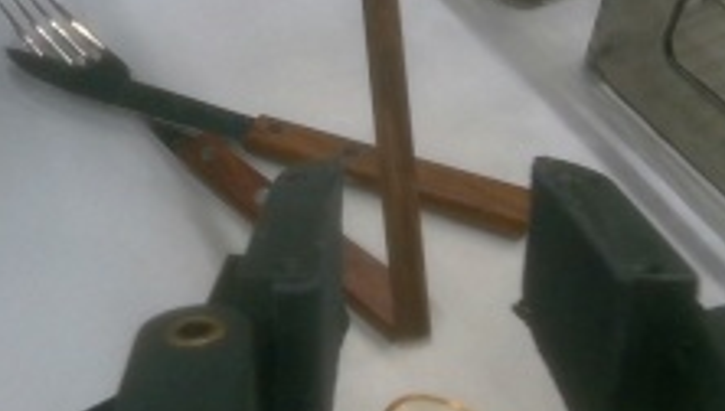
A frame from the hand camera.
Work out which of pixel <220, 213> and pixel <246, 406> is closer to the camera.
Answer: The nearer one is pixel <246, 406>.
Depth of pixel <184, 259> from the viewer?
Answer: Looks like 0.22 meters.
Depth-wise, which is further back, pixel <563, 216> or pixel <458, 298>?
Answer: That's pixel <458, 298>.
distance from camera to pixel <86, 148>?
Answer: 0.25 meters from the camera.
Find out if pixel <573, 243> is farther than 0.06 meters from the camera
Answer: Yes
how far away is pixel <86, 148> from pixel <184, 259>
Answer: Around 0.06 meters, point to point.
